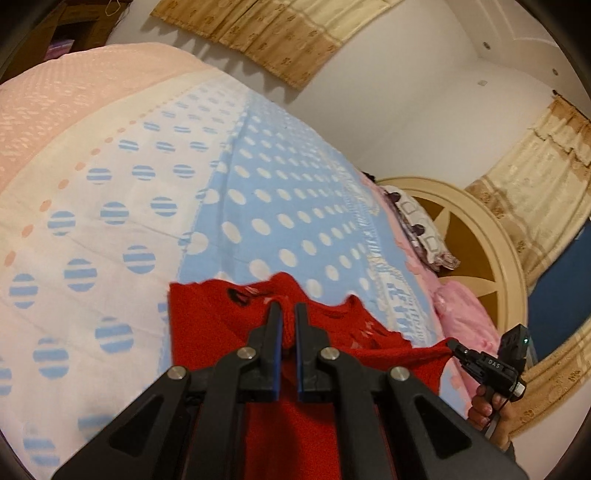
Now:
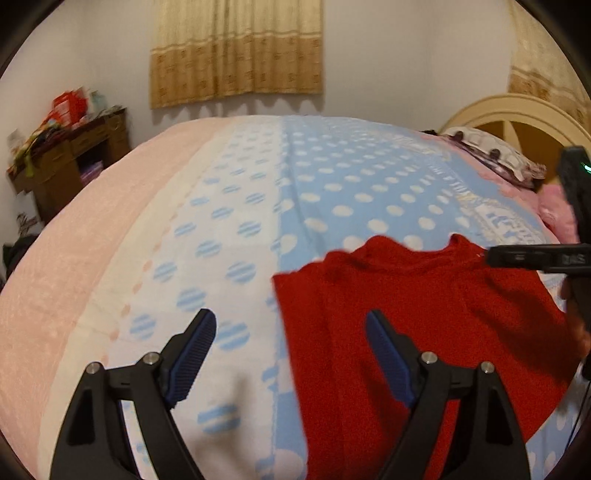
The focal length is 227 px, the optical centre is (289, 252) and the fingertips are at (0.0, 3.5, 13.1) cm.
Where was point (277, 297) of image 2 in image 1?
[171, 307]
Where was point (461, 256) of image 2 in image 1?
[352, 320]
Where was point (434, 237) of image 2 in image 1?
[333, 290]
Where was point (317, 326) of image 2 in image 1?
[205, 355]
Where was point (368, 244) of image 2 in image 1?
[274, 279]
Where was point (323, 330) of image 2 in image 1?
[210, 361]
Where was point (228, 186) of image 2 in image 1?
[164, 142]
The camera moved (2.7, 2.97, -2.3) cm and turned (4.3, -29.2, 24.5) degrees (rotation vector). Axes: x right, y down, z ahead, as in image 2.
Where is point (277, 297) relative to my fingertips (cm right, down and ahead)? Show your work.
In image 1: (171, 307)
Lens distortion: too large to triangulate
Depth ≈ 17.6 cm
Right of the camera = (x - centre x) × depth / focal length = (277 - 289) × 17.6 / 227 = -0.9 cm
Down from the camera = (y - centre y) × depth / focal length = (297 - 252) × 17.6 / 227 = 3.5 cm
Offset = (right, down, depth) - fingertips = (-0.9, 3.5, 17.6) - (0.0, 3.5, 13.1) = (-0.9, 0.0, 4.5) cm
Between the fingers? no
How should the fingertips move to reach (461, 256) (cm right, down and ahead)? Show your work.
In image 1: (352, 320)
Lens distortion: too large to triangulate
Depth ≈ 20.7 cm
Right of the camera ≈ 20.1 cm
Down from the camera ≈ 0.5 cm
Offset = (right, down, depth) - fingertips = (20.1, 0.5, 20.7) - (0.0, 3.5, 13.1) = (20.1, -3.0, 7.6) cm
Between the fingers? no
